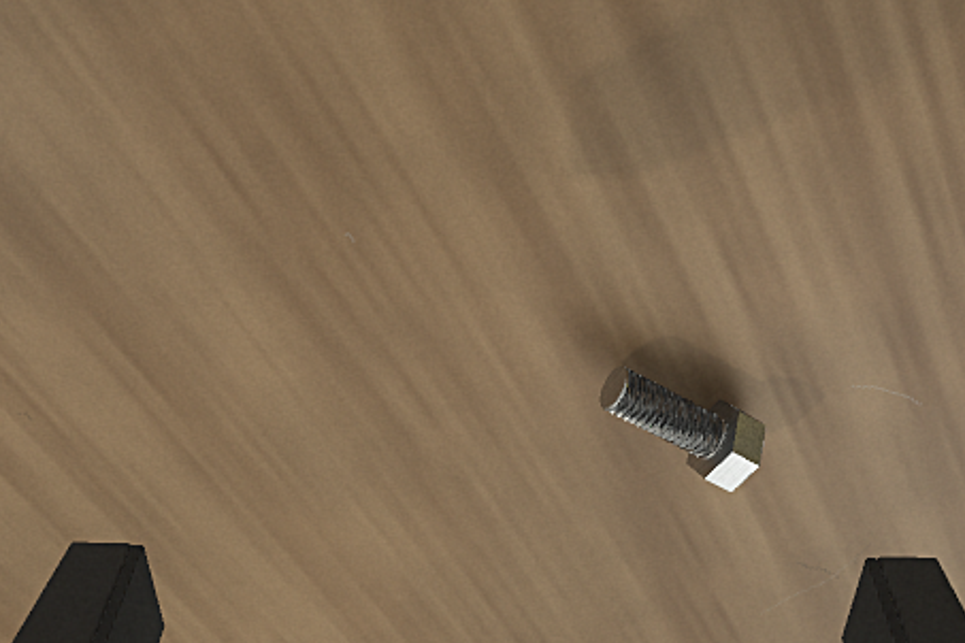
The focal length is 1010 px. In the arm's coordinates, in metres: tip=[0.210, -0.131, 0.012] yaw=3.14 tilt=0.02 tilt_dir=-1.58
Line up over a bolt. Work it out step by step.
Bolt: at (691, 426)
Where the gripper would land: (512, 287)
Error right in the image: about 0.037 m
Error up in the image: about -0.027 m
Image right, in the arm's axes = (cos(yaw), sin(yaw)) = (cos(3.14), sin(3.14)) = (-1.000, 0.002)
Image up, in the arm's axes = (-sin(yaw), cos(yaw)) = (-0.002, -1.000)
Move = error right * image right + error up * image up = 0.037 * (-1.000, 0.002) + (-0.027) * (-0.002, -1.000) = (-0.037, 0.027) m
Target = tip + move = (0.210, -0.131) + (-0.037, 0.027) = (0.173, -0.104) m
Distance to move = sqrt((-0.037)^2 + 0.027^2) = 0.046 m
Lined up already (within 0.02 m)? 0.046 >= 0.02, so no
